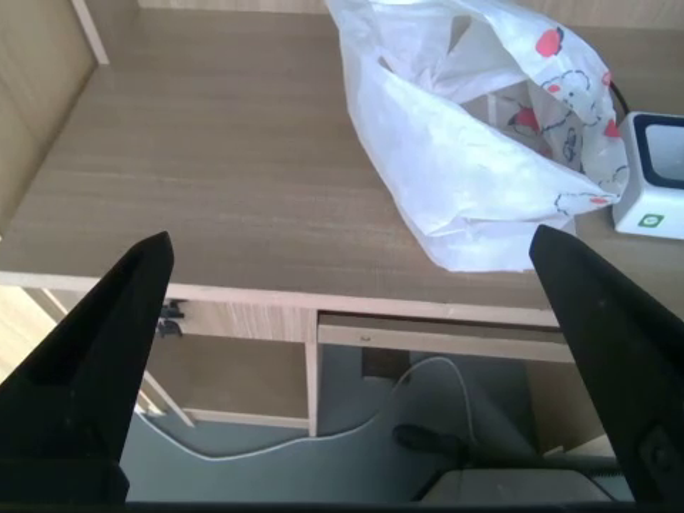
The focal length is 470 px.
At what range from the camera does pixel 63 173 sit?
1.627 feet

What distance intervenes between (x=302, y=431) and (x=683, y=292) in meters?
0.789

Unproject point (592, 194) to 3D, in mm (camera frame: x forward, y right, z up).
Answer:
(386, 196, 48)

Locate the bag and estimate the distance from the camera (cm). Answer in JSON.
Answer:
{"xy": [476, 157], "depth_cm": 36.3}

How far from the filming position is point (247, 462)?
0.996 metres

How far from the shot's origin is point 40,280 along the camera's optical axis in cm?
42.9

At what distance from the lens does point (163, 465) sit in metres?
0.981

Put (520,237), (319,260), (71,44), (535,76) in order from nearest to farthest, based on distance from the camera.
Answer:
(520,237) < (319,260) < (535,76) < (71,44)

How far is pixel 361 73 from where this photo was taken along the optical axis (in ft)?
1.235

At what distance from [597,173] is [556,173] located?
0.111 metres

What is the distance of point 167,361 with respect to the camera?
832 mm

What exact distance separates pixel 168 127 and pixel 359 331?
327 mm

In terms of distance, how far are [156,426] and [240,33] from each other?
83.2 centimetres

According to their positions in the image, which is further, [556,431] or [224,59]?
[556,431]

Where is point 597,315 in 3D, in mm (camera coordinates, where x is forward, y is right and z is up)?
(104, 54, -13)

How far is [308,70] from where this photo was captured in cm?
62.6

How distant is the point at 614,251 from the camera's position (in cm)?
48.9

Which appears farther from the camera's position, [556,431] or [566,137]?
[556,431]
